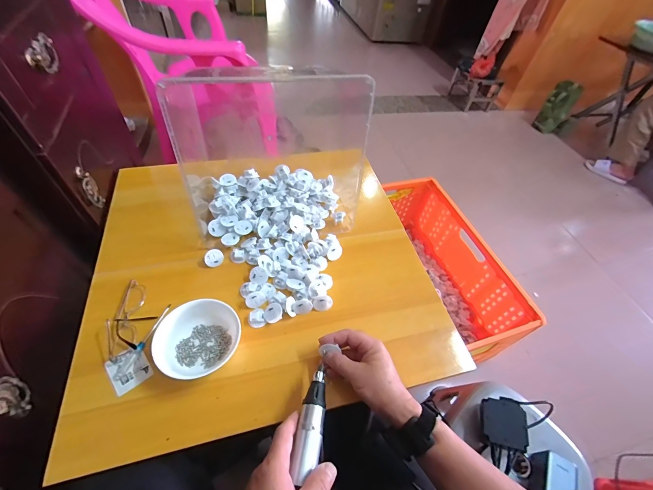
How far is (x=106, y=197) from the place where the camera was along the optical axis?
2.042ft

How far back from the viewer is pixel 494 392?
63.3 cm

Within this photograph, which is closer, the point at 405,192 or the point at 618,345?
the point at 405,192

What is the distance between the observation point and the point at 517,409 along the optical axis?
1.881ft

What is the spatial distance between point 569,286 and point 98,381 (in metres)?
1.715

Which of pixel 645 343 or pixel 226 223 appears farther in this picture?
pixel 645 343

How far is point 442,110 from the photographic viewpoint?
1963mm

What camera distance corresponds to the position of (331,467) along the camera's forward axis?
32.4cm

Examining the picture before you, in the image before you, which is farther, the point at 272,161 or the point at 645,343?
the point at 645,343

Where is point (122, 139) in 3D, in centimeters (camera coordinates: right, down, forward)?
(-50.9, -26.3, 75.3)

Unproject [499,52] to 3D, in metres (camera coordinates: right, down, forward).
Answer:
(1.087, -1.213, 1.895)

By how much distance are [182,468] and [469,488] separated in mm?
363

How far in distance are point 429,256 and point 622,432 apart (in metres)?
0.825

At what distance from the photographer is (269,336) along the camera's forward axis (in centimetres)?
48.0

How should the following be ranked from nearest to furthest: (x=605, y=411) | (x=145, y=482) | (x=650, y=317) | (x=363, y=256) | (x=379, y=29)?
1. (x=145, y=482)
2. (x=363, y=256)
3. (x=605, y=411)
4. (x=650, y=317)
5. (x=379, y=29)

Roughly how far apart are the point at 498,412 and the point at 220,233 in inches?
24.86

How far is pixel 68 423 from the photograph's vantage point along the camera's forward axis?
384 mm

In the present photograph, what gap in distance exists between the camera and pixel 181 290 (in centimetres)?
52.4

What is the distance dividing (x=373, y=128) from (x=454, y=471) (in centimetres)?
193.5

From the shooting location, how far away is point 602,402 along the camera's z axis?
3.383ft

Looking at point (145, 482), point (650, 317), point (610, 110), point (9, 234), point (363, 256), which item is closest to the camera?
point (145, 482)

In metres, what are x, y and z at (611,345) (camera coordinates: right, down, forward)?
(1.217, 0.429, 1.285)

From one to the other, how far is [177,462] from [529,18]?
2.347m
